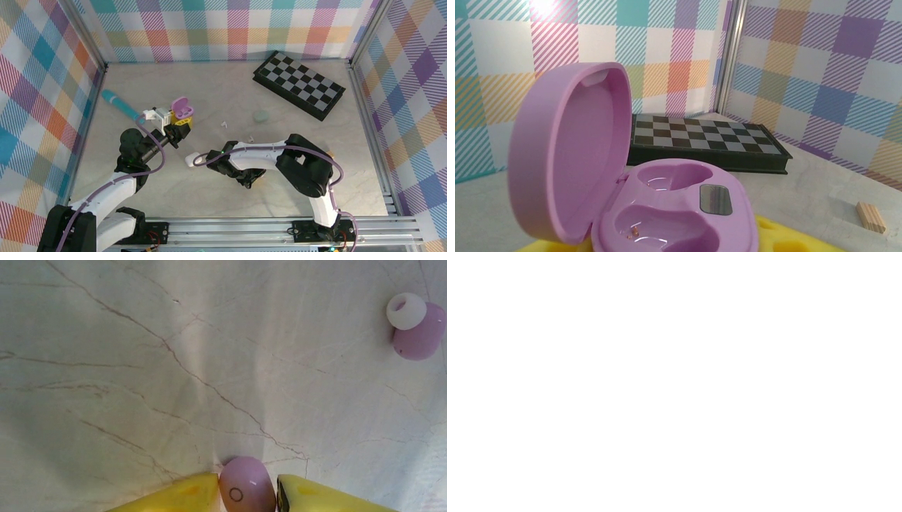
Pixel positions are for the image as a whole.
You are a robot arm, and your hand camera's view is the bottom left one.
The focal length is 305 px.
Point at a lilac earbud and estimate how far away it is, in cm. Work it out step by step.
Location: (246, 493)
Edges: (223, 501), (272, 484)
Apparent size = √((272 - 223)² + (501 - 484)²) = 52 px
Physical size ≈ 1.5 cm
Depth = focal length × physical size / apparent size = 305 × 1.5 / 52 = 8.8 cm
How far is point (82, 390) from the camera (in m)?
0.062
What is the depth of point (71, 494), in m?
0.070
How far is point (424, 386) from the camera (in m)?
0.152
